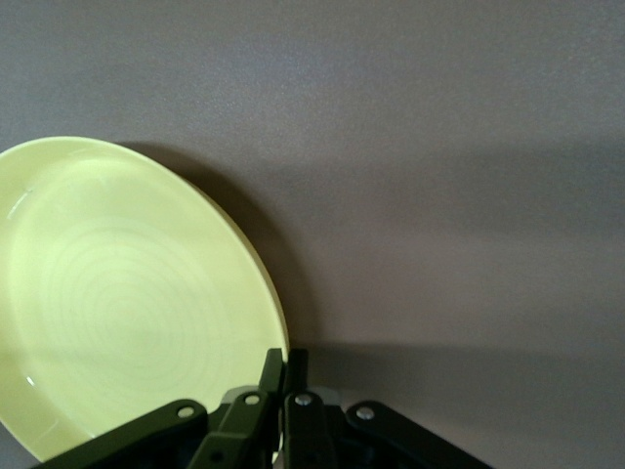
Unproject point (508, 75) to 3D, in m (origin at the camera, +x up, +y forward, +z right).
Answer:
(0.051, 0.119, 0.062)

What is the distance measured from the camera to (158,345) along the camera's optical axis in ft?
0.59

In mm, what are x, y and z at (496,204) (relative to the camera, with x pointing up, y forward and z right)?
(11, 129, 62)

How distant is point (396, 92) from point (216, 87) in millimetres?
68

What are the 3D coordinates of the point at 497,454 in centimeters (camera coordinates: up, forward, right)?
(-8.8, 15.1, 7.4)

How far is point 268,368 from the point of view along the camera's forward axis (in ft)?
0.46

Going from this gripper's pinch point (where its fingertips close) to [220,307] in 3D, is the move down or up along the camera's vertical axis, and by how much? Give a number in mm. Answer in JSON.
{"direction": "up", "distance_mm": 29}

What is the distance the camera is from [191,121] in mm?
151

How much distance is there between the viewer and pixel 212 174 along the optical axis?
15.4cm

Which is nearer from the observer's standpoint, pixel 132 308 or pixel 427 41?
pixel 427 41

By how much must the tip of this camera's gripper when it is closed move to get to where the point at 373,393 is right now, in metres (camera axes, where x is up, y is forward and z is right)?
(-0.007, -0.004, 0.036)

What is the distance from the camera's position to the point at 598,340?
0.13 metres

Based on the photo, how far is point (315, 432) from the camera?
9.7cm

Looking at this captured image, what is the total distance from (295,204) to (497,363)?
0.322 ft

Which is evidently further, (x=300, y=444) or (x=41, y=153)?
(x=41, y=153)

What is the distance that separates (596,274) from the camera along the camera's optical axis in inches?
4.95

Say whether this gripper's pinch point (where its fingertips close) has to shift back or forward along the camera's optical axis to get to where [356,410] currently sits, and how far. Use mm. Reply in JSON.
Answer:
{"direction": "back", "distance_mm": 52}

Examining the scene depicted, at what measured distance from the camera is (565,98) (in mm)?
116

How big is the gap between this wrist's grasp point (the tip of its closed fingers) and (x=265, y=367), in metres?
0.03

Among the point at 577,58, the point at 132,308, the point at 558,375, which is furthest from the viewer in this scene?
the point at 132,308

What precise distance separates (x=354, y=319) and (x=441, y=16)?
0.11 m

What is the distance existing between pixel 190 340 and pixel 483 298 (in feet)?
0.42

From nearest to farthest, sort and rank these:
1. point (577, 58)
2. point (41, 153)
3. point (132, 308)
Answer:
1. point (577, 58)
2. point (41, 153)
3. point (132, 308)

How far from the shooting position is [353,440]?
0.11 metres

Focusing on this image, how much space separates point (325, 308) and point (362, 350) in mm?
23

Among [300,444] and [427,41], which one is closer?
[300,444]

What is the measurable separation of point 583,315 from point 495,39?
97mm
